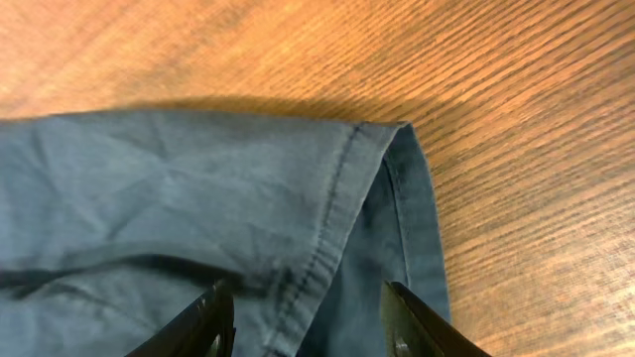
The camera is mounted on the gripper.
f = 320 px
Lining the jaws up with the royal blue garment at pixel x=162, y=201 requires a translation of 6.4 centimetres to the left and 0.6 centimetres up.
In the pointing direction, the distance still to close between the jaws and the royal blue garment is 4.6 centimetres.
